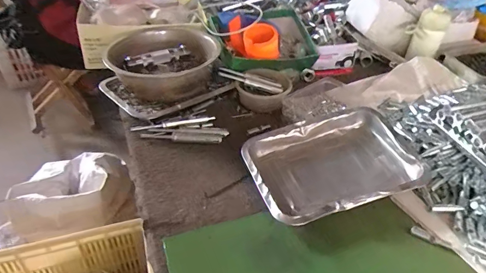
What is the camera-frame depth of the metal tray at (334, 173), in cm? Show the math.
Edge pixels: (256, 188), (404, 140)
Actual size across the line of sight ≈ 25.1 cm
Size in the image = √((404 − 256)² + (188 − 140)²) = 156 px
Focal length ≈ 350 px
Distance = focal length × actual size ÷ size in the image = 350 × 25.1 ÷ 156 = 56.3 cm
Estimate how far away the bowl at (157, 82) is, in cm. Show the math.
Edge pixels: (102, 56), (218, 56)
Actual size across the line of sight ≈ 24.5 cm
Size in the image = 218 − 102 = 116 px
Distance = focal length × actual size ÷ size in the image = 350 × 24.5 ÷ 116 = 73.9 cm
